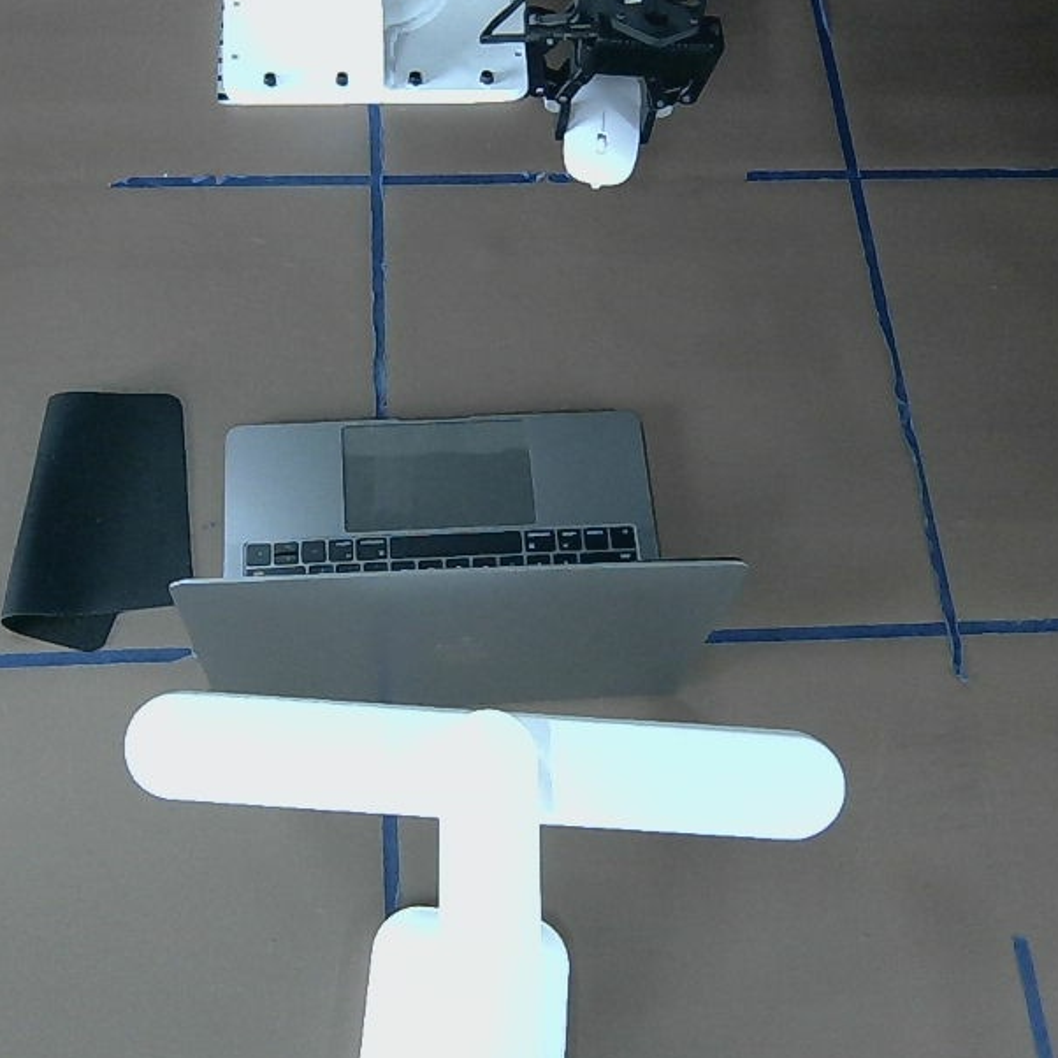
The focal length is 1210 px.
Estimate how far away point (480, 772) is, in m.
0.459
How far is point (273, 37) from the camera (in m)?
1.039
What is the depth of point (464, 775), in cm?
46.2
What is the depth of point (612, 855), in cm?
78.3
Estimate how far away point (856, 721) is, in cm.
82.7
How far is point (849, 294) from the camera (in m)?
0.972
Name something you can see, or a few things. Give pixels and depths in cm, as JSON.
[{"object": "white desk lamp", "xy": [466, 1006], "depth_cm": 42.2}]
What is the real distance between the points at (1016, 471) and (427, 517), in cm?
44.8
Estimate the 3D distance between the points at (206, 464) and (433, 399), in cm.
17.5
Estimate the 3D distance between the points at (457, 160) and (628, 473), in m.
0.317
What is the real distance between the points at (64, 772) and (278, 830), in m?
0.146
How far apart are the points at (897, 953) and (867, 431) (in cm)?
37.4
